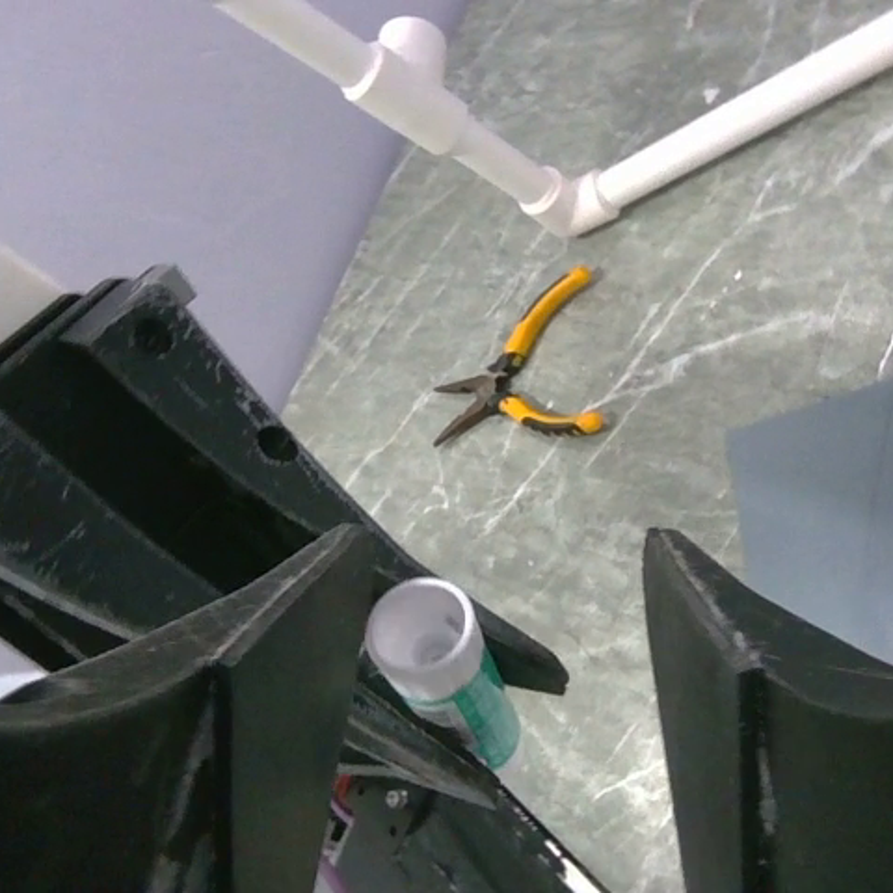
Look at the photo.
<question>What would you say the width of the glue stick is in cm? Reply in plain English.</question>
<answer>Width-wise, the glue stick comes in at 1.8 centimeters.</answer>
<question>Looking at this photo, what's the depth of the glue stick in cm? Reply in plain English.</question>
<answer>From where the picture was taken, the glue stick is about 15.7 centimeters away.</answer>
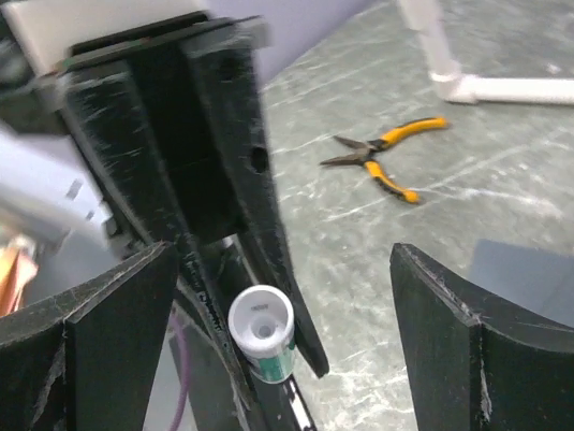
<question>Looking at this photo, what's the depth of the glue stick in cm? Reply in plain English.</question>
<answer>From where the picture was taken, the glue stick is about 15.1 centimeters away.</answer>
